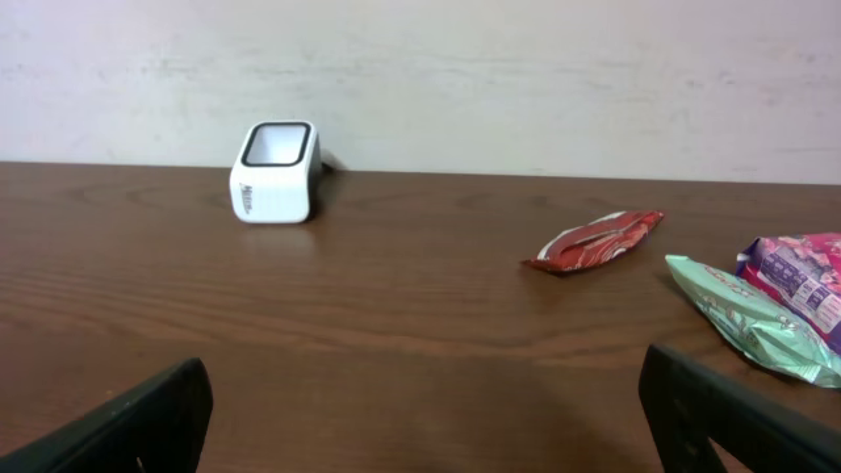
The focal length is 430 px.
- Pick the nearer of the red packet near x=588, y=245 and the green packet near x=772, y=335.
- the green packet
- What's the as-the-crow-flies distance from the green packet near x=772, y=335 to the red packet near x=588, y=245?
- 0.157 metres
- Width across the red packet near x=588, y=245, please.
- 0.040 metres
